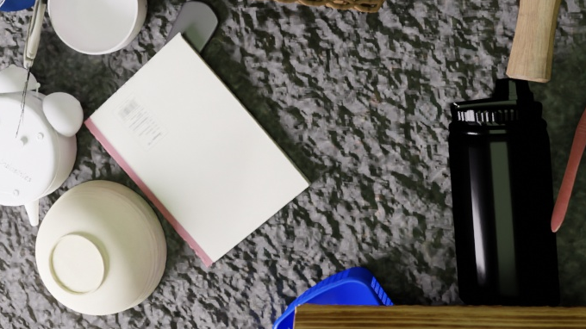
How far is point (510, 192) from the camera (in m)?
0.674
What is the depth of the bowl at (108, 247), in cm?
86.3
